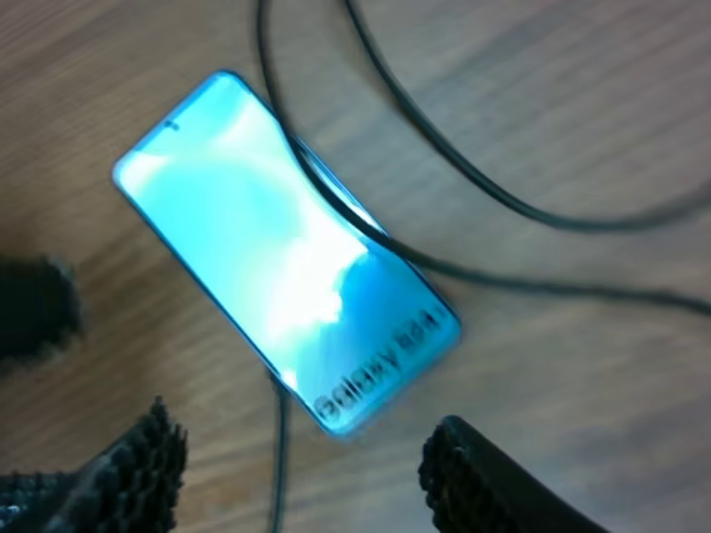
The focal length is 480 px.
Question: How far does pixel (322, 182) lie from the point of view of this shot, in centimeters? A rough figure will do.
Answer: 21 cm.

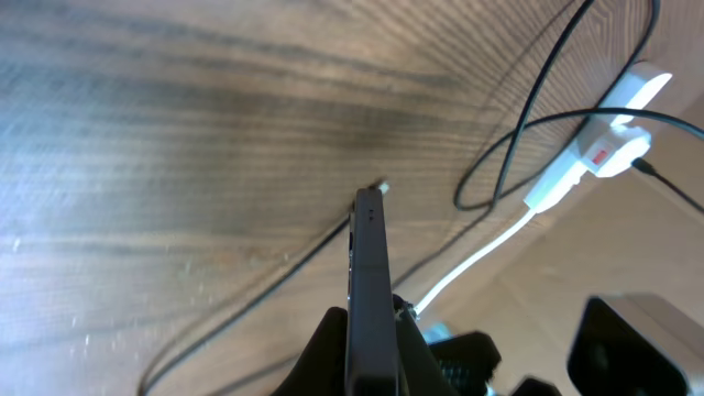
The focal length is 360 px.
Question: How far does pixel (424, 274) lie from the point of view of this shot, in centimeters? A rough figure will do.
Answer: 48 cm.

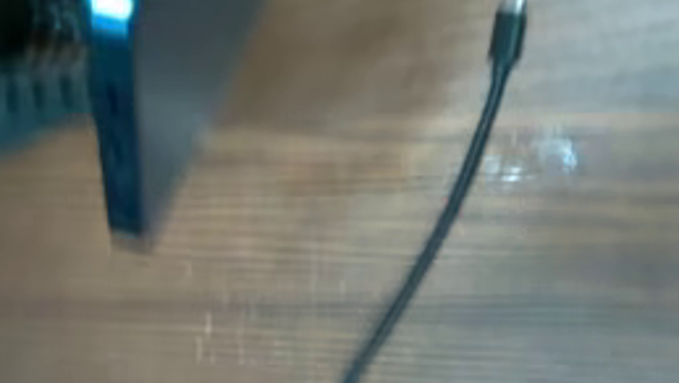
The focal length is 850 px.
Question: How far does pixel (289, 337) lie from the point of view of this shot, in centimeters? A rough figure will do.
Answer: 36 cm.

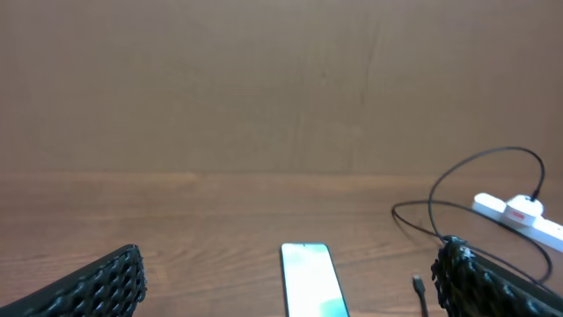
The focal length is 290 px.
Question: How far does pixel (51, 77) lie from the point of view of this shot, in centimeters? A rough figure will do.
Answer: 53 cm.

